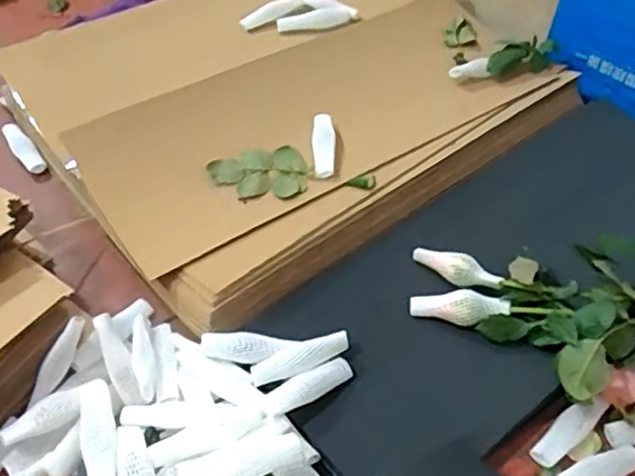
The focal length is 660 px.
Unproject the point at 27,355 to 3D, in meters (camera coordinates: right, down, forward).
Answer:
(-0.237, 0.096, 0.529)

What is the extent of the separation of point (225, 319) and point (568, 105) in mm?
514

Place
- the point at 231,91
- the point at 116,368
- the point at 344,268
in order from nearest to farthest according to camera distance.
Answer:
the point at 116,368
the point at 344,268
the point at 231,91

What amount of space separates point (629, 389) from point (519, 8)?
565mm

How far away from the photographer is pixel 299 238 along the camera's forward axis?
0.631 metres

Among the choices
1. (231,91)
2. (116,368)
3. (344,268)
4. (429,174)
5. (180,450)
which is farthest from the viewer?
(231,91)

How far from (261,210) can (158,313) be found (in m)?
0.143

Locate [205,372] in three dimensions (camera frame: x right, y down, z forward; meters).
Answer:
(-0.095, 0.113, 0.551)

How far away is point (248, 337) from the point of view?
563 mm

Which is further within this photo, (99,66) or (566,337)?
(99,66)

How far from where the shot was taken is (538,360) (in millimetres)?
573

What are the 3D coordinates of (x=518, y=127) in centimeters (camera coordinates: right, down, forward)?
(23.1, -12.7, 76.8)

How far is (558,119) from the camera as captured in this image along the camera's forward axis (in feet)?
2.645

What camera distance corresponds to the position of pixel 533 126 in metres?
0.783

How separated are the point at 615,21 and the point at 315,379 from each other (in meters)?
0.597

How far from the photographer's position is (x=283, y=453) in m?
0.485

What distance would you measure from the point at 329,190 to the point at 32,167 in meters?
0.359

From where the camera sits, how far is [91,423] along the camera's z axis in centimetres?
51.4

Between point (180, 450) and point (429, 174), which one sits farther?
point (429, 174)

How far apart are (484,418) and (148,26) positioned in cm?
65.4

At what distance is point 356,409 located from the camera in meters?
0.544

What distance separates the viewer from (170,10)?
2.943 feet

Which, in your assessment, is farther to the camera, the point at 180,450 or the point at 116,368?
the point at 116,368
